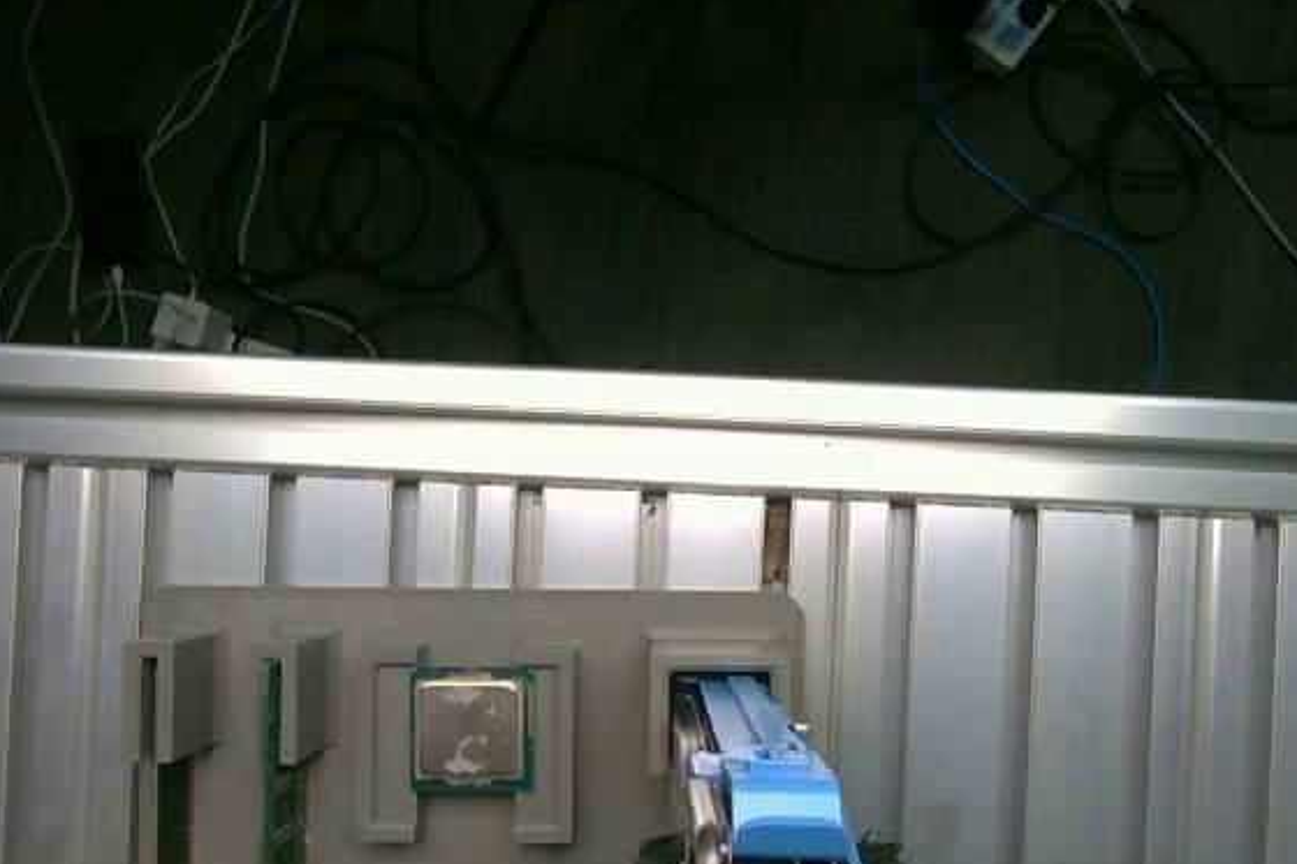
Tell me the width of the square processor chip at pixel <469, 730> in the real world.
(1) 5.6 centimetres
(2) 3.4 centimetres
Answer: 2
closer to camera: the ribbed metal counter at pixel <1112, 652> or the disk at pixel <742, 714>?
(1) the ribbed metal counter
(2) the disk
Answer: 2
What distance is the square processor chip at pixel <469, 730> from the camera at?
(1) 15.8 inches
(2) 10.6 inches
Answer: 2
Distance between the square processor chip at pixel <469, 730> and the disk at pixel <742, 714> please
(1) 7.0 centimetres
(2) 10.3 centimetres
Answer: 2
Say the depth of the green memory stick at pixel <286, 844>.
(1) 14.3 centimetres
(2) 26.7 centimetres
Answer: 2
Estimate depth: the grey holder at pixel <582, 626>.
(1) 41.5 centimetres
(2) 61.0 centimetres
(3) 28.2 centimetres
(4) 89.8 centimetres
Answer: 3
